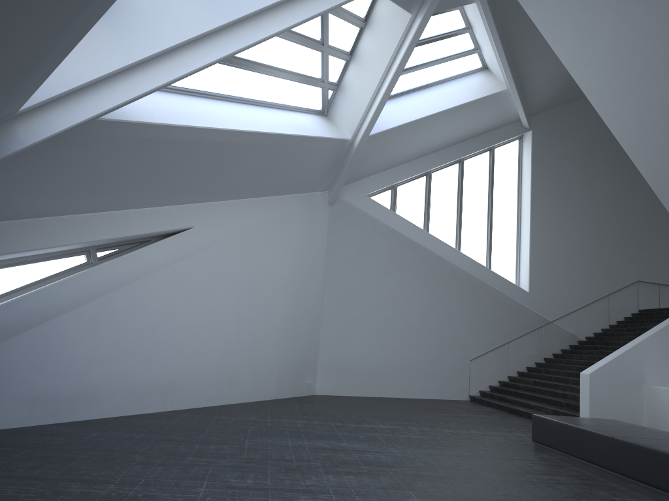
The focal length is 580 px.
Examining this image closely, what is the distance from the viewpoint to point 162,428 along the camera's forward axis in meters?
9.05

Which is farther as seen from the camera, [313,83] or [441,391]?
[441,391]

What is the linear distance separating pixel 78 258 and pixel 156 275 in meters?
1.37

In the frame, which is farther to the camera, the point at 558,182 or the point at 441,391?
the point at 558,182

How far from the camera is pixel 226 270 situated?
12.7m

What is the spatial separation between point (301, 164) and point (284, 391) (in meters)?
5.84

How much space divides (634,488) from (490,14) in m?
11.0

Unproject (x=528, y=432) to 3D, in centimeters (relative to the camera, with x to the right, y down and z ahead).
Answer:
(392, 369, 1170)

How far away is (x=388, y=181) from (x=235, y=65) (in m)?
7.96

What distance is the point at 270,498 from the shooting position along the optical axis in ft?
18.1

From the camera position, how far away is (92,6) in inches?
166

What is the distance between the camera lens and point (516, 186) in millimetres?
21067

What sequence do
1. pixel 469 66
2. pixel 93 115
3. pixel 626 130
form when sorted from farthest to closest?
1. pixel 469 66
2. pixel 626 130
3. pixel 93 115

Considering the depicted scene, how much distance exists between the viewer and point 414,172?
18732 mm

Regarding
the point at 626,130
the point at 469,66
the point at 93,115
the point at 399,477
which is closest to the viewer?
the point at 399,477

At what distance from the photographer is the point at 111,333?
32.1 ft

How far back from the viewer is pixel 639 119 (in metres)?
12.3

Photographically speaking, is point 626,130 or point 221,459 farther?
point 626,130

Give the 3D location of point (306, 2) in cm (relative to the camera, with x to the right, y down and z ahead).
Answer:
(-45, -406, 949)

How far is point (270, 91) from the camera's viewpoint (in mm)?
13113

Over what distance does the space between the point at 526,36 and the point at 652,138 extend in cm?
550

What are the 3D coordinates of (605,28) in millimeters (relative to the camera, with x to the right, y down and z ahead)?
(5069, -4154, 10818)

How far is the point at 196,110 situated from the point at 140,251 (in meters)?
2.78
